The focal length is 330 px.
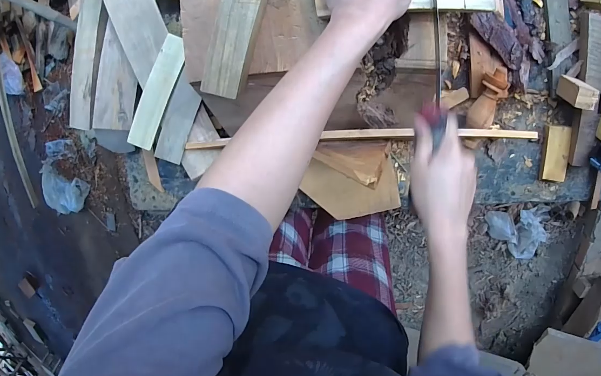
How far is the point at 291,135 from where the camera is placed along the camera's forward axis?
0.25 meters

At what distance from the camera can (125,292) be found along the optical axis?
0.581 feet

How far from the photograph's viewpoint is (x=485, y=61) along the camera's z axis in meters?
0.45

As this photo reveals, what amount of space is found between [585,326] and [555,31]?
1423 mm

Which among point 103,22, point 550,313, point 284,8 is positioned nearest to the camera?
point 284,8

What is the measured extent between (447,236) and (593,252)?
1462 millimetres

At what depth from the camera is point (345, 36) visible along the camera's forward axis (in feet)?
0.87

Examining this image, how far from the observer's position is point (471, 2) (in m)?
0.28

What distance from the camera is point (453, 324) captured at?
32.3 centimetres

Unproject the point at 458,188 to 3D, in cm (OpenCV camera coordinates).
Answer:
(16.3, -0.1, 31.7)

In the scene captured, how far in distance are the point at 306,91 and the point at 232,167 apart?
0.271ft

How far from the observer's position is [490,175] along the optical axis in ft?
1.80

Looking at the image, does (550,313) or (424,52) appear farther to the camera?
(550,313)

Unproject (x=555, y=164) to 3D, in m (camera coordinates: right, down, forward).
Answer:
(0.483, -0.052, 0.497)

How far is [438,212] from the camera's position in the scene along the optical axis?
31.9 cm

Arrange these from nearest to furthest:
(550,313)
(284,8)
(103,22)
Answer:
(284,8), (103,22), (550,313)

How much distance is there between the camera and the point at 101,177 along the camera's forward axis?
133.4 cm

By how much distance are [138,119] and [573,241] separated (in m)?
1.80

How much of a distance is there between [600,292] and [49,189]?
277.2 centimetres

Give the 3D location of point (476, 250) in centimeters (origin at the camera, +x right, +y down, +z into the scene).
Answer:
(78.0, 27.5, 131.3)

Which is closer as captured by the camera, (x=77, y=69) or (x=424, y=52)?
(x=424, y=52)

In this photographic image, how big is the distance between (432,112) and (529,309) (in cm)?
173.9

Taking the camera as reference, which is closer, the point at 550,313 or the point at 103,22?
the point at 103,22
